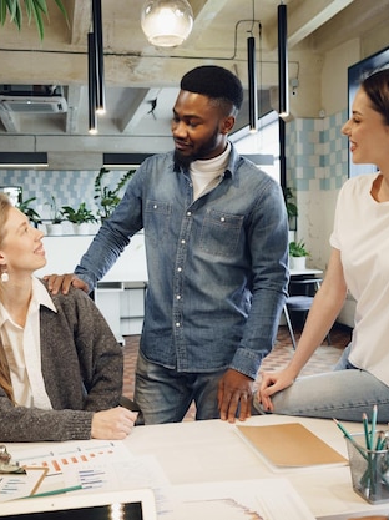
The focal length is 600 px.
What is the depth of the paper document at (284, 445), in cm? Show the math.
Edge pixels: (237, 426), (346, 462)
Physical size ≈ 27.0 cm
Size in the image = sqrt((346 - 237)^2 + (462 - 426)^2) = 115 px
Depth = focal length * physical size / size in the image = 600 * 27.0 / 115 = 140.9 cm
